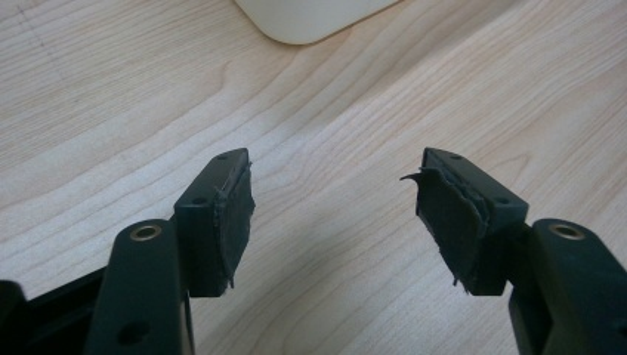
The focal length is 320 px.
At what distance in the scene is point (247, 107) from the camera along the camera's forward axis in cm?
16.0

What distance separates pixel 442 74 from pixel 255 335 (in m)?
0.163

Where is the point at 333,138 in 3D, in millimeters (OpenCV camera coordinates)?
(10, -19, 158)

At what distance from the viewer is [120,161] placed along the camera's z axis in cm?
14.3

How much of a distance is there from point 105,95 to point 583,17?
11.62 inches

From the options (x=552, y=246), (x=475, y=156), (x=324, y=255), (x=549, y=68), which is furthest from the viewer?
(x=549, y=68)

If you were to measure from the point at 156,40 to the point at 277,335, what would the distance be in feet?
0.521

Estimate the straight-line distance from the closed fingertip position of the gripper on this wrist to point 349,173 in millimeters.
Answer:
40

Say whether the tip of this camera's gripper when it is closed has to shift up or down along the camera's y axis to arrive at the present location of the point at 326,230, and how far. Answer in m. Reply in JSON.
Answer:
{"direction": "down", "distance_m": 0.021}

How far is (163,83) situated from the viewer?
0.528 ft

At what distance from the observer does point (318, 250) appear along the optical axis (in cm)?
13.6

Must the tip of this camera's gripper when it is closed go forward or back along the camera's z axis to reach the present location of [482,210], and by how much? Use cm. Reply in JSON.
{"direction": "back", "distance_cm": 3.5}

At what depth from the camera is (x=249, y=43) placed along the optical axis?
0.577 feet

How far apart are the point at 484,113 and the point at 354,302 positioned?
0.123 meters

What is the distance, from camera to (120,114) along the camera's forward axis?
0.152 metres

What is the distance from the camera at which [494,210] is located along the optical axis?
7.3 centimetres

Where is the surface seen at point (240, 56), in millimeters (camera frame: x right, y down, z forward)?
(-39, -65, 172)

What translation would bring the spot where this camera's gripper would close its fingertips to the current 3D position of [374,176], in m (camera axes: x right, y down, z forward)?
(0.019, -0.002, 0.040)

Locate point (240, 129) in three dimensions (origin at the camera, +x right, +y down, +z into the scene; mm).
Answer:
(-35, -23, 155)

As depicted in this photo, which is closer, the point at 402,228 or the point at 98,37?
the point at 402,228

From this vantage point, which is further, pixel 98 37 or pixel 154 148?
pixel 98 37

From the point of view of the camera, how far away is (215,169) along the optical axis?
94 millimetres

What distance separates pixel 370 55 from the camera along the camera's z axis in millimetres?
181

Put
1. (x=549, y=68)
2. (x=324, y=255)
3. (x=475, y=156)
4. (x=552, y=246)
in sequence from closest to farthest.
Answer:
(x=552, y=246) < (x=324, y=255) < (x=475, y=156) < (x=549, y=68)

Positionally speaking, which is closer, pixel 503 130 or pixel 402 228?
pixel 402 228

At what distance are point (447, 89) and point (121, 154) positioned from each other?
0.168 meters

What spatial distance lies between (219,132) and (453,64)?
0.449ft
